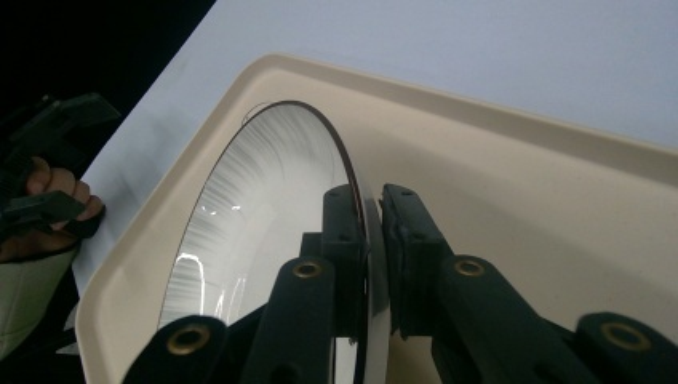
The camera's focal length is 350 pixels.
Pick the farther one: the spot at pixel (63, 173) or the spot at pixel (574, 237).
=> The spot at pixel (63, 173).
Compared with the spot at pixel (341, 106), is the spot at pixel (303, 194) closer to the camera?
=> Yes.
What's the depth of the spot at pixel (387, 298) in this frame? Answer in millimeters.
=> 83 mm.
